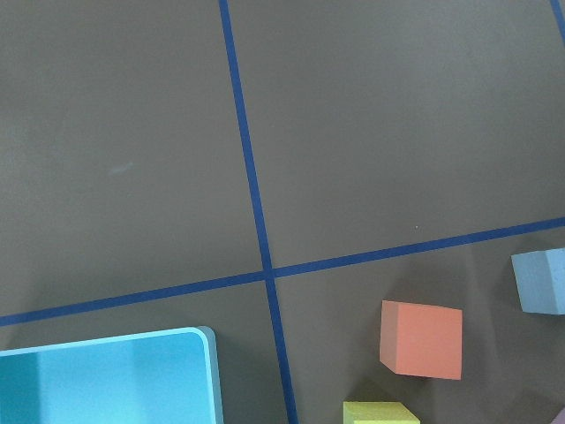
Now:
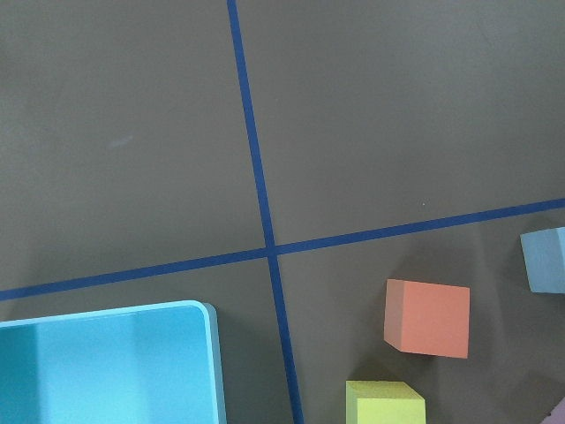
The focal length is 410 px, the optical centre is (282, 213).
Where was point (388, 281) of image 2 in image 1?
[383, 302]
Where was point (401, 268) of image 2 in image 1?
[395, 290]
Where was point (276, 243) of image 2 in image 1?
[273, 266]
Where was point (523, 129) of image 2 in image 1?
[511, 152]
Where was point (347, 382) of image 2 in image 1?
[344, 404]
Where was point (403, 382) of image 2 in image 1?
[399, 403]
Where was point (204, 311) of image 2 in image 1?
[203, 338]
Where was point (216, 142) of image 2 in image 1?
[214, 168]
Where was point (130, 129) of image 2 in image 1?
[129, 156]
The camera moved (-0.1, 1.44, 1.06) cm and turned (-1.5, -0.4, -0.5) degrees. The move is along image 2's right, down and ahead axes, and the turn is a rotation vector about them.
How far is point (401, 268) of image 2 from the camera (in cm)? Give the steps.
In image 1: (395, 290)
Lens distortion: small
Without the rotation = (395, 290) rotated by (1.5, 0.4, 0.5) degrees = (397, 280)
Parallax in y = 280 - 268 = 12 px
Pixels from centre = 280 - 213 = 67 px
Depth = (focal length · move down - pixels from centre · move ahead) / parallax = (410 · 1.44 - 67 · 1.06) / 12 = (590.4 - 71.02) / 12 = 519.38 / 12 = 43.3 cm
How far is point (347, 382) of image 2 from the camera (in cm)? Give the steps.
In image 1: (344, 404)
Lens distortion: small
Without the rotation = (344, 404) rotated by (1.5, 0.4, 0.5) degrees = (345, 392)
Parallax in y = 392 - 382 = 10 px
Pixels from centre = 392 - 213 = 179 px
Depth = (focal length · move down - pixels from centre · move ahead) / parallax = (410 · 1.44 - 179 · 1.06) / 10 = (590.4 - 189.74) / 10 = 400.66 / 10 = 40.1 cm
